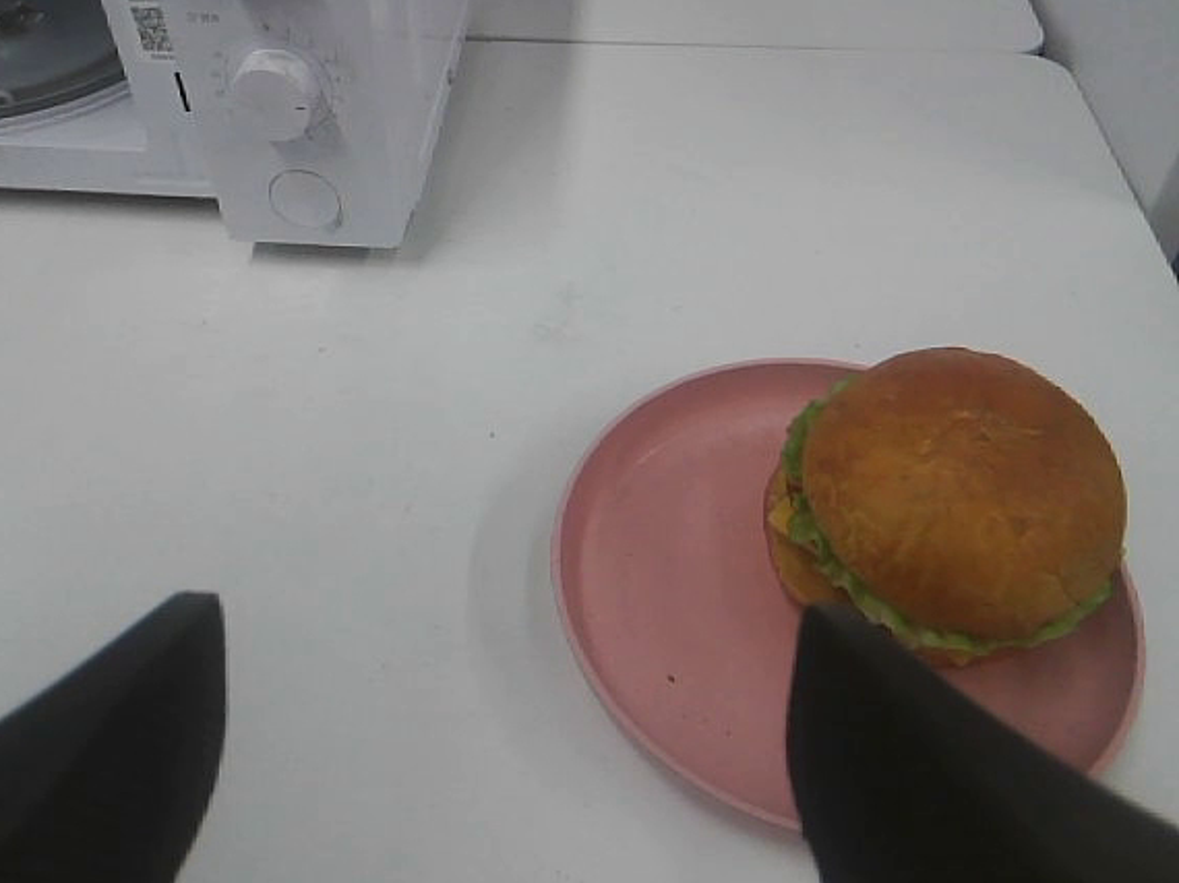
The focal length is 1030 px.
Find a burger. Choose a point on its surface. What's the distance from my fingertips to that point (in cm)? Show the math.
Where the fingertips would meet: at (519, 670), depth ≈ 12.0 cm
Burger: at (952, 499), depth ≈ 28.2 cm
Ahead = object depth - fingertip depth = 28.2 - 12.0 = 16.2 cm
Right of the fingertips ≈ 11.8 cm
Down from the fingertips ≈ -0.5 cm
Total distance = √(ahead² + right² + down²) = √(16.2² + 11.8² + (-0.5)²) = 20.0 cm
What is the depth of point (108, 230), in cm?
57.0
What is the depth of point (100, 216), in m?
0.579
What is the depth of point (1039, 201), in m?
0.561
